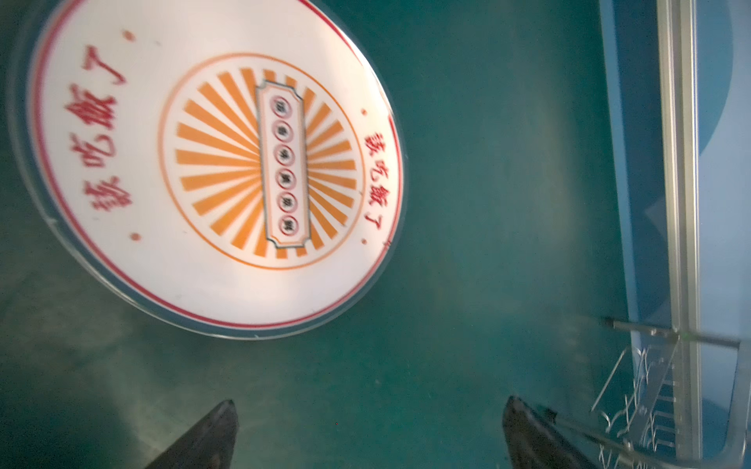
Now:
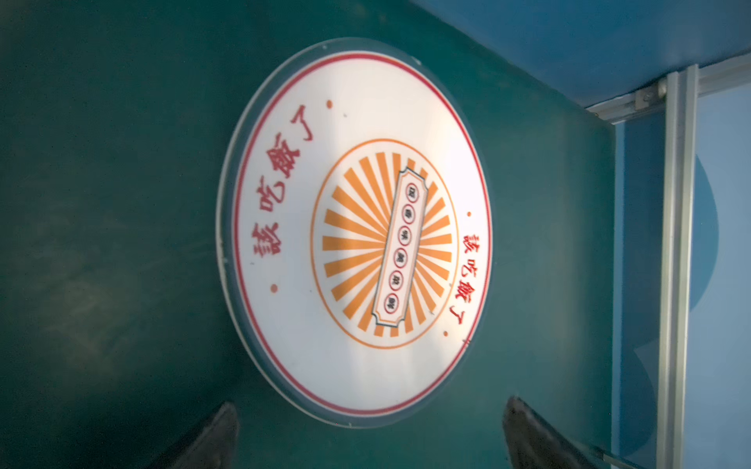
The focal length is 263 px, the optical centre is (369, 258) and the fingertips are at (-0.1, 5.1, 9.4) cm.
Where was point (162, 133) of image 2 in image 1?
out of view
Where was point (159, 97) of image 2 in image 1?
out of view
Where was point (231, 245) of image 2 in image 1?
[56, 205]
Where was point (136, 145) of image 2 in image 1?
out of view
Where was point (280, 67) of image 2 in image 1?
[35, 10]
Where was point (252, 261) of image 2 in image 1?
[95, 216]
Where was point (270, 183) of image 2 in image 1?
[88, 138]
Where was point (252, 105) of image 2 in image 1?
[18, 63]
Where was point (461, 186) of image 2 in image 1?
[345, 83]
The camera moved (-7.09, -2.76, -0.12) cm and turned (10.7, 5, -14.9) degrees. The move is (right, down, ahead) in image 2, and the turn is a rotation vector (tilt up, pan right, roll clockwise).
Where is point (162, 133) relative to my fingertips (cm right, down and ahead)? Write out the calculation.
Same point in image 1: out of view, so can't triangulate
Depth by eye: about 9.4 cm
Right of the camera: about -7.4 cm
Down from the camera: about -4.2 cm
From the fingertips = (right, down, depth) - fingertips = (-7.4, -4.2, 9.4) - (-0.1, 5.1, 9.4) = (-7.3, -9.3, 0.0) cm
If I closed now, would that point be between the fingertips? no
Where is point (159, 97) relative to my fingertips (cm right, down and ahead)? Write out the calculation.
Same point in image 1: out of view, so can't triangulate
Depth by eye: about 9.3 cm
Right of the camera: about -7.4 cm
Down from the camera: about -5.3 cm
From the fingertips = (right, down, depth) - fingertips = (-7.4, -5.3, 9.3) - (-0.1, 5.1, 9.4) = (-7.3, -10.4, -0.1) cm
If I closed now, would that point be between the fingertips? no
